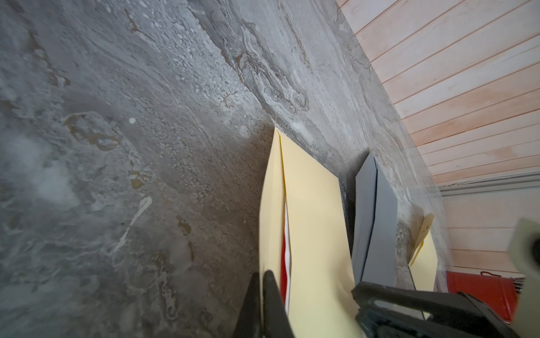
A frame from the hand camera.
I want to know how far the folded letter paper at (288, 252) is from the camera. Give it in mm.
roughly 150 mm

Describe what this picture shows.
A close wrist-camera view shows dark gripper fingers at a cream folded paper item, with a grey folded item and a tan one further along a marbled grey surface.

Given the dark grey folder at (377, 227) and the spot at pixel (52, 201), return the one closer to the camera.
the spot at pixel (52, 201)

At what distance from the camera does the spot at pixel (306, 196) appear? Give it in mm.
roughly 182 mm

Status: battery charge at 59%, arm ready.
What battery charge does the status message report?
59%

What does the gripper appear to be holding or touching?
A cream folded paper item

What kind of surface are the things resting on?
They are on a grey surface with a marbled, stone-like pattern.

